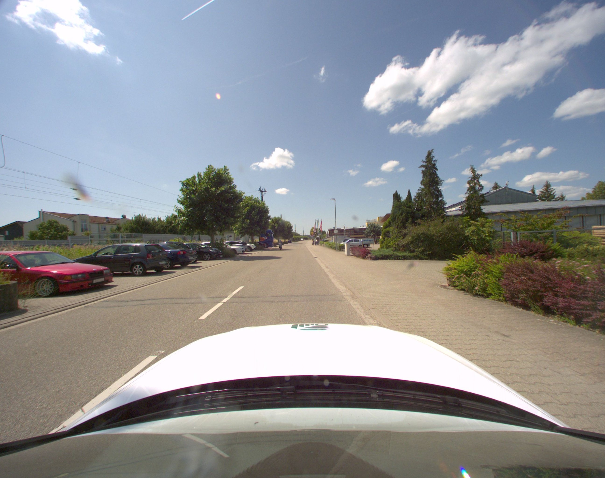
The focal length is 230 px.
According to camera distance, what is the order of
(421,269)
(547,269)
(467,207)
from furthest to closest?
(467,207) → (421,269) → (547,269)

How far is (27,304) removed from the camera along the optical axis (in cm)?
545

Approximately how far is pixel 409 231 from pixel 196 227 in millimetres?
18083

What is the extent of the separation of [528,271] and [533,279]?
193 millimetres

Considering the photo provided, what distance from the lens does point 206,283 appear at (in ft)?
27.1

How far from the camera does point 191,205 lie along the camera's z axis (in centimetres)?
2107

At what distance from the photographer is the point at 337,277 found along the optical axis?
8.79 metres

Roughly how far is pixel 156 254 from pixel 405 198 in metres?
18.3

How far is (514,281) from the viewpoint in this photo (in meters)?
4.67

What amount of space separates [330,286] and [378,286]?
1474 mm

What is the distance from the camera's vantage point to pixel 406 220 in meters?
18.6

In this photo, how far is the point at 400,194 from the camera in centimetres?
1977

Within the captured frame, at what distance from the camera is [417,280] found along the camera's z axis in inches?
304

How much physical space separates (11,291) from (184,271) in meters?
6.38

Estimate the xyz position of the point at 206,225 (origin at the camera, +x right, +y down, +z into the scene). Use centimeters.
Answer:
(-934, -114, 2103)

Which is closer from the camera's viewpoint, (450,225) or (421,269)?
(421,269)

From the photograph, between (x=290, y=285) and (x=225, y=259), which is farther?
(x=225, y=259)

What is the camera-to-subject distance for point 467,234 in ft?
47.6

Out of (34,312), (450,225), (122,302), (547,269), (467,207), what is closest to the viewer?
(547,269)

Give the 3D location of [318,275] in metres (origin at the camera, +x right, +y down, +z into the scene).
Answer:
(0.51, 1.57, 9.52)

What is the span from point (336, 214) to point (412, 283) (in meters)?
21.4

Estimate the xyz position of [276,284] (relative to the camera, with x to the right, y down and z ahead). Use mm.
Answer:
(-1012, 1579, 7700)
